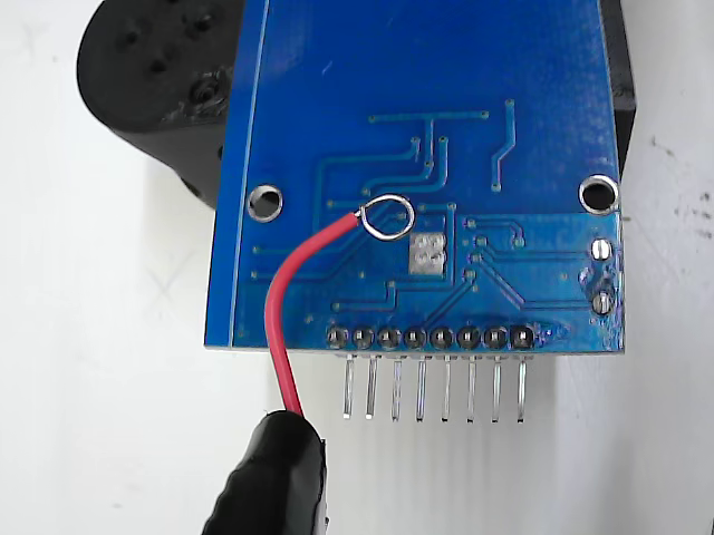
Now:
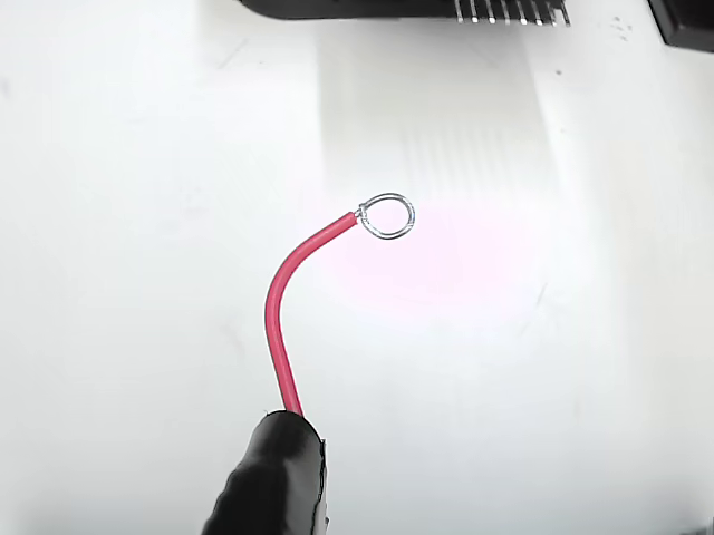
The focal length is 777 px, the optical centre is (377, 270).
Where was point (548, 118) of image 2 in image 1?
[568, 394]
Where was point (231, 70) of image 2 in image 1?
[173, 300]
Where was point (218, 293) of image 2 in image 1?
out of view
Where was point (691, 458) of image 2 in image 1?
out of view
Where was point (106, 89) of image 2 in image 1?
[50, 311]
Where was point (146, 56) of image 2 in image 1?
[88, 265]
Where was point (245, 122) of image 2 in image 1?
[186, 382]
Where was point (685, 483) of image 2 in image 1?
out of view
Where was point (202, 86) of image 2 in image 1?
[142, 321]
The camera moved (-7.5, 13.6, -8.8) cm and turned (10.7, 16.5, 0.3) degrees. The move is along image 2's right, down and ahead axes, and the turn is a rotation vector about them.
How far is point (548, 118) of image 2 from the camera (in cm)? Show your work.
Match in image 1: (568, 394)
Lens distortion: too large to triangulate
Estimated depth ≈ 29.7 cm
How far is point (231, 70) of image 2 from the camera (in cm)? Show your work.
Match in image 1: (173, 300)
Lens distortion: too large to triangulate
Estimated depth ≈ 30.2 cm
